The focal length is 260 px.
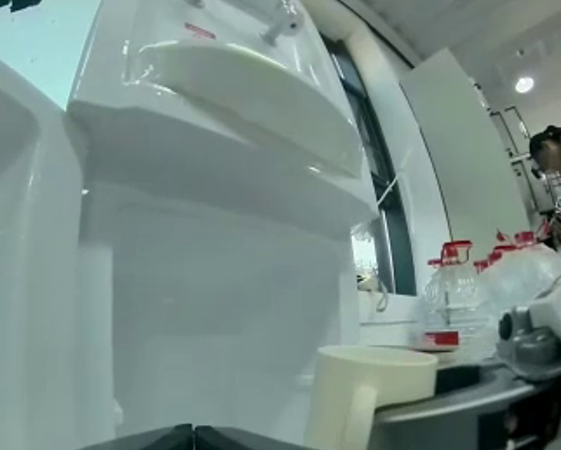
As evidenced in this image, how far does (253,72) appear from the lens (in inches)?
6.64

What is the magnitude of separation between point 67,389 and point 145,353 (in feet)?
0.678

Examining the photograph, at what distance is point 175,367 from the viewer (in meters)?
0.275

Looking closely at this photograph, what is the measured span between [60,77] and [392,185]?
6.229ft

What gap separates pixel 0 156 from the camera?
0.238 ft

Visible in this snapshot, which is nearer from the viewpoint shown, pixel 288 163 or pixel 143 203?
pixel 143 203

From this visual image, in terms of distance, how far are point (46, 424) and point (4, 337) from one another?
4.4 cm

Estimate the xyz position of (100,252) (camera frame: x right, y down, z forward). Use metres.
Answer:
(-0.099, 0.011, 0.123)

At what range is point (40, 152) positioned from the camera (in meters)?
0.089

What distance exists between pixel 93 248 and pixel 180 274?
7.94 inches

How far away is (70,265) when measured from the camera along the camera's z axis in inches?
3.78

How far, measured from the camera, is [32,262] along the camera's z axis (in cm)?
7.6

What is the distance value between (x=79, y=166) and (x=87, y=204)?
0.023 m

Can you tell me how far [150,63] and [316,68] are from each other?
0.290 meters

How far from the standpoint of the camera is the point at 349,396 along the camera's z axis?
13.2cm

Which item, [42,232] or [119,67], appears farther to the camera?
[119,67]

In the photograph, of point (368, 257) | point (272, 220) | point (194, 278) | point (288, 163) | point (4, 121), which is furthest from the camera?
point (368, 257)

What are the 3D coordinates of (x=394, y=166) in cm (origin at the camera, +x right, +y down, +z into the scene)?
(76.6, -40.1, 186.5)

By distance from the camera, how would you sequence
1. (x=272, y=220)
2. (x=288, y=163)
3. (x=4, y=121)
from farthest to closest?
(x=272, y=220)
(x=288, y=163)
(x=4, y=121)

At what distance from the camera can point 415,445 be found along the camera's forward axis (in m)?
0.110

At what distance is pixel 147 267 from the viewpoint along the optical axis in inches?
11.20

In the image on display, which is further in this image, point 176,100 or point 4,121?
point 176,100

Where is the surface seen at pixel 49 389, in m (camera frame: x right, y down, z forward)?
(-0.093, 0.066, 0.066)
